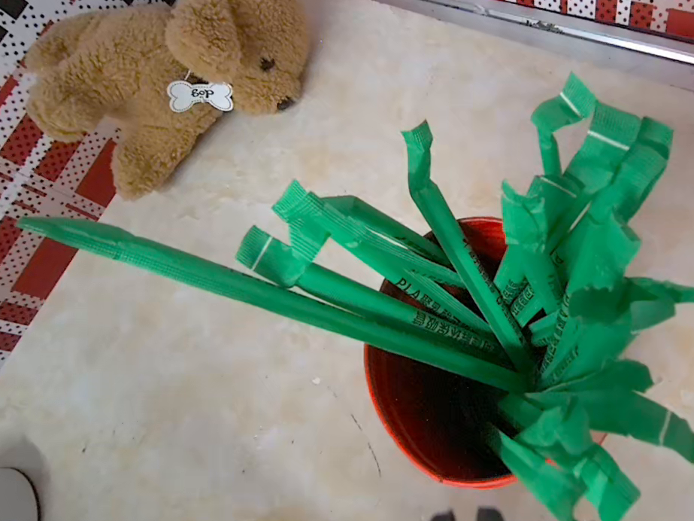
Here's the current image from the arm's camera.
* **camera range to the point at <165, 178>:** 54.3 cm
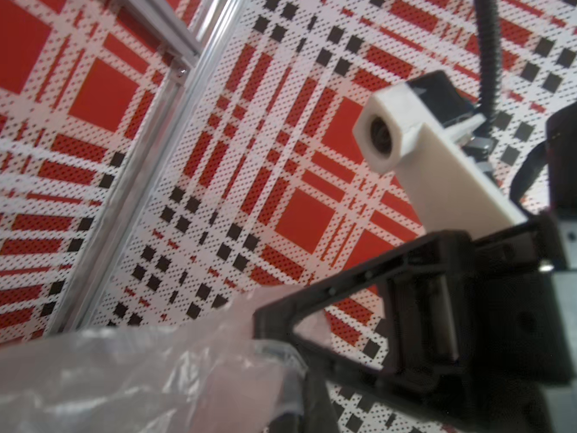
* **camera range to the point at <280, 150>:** 43.6 cm
